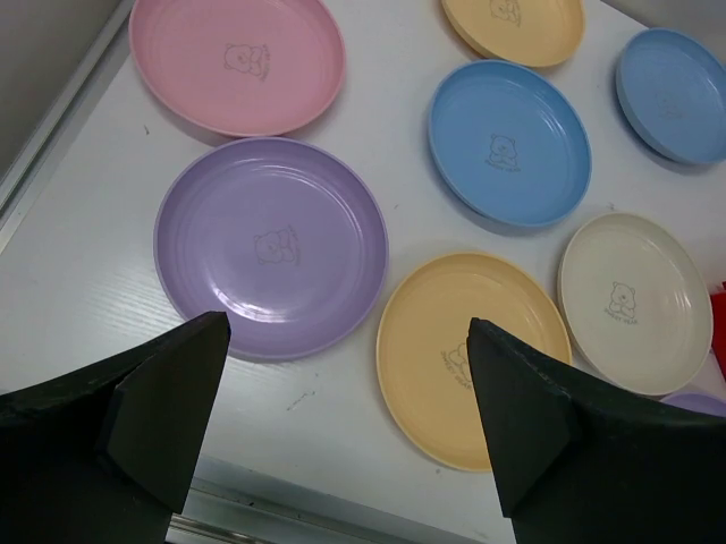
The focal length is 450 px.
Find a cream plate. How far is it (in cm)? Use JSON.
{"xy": [633, 295], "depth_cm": 49.6}
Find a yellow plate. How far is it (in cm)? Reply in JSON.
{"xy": [424, 379], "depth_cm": 40.8}
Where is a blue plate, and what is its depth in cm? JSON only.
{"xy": [507, 138], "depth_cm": 50.0}
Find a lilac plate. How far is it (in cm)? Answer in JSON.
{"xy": [270, 237], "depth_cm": 39.9}
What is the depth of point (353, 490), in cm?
37.3
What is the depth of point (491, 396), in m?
0.120
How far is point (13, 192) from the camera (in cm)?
36.6
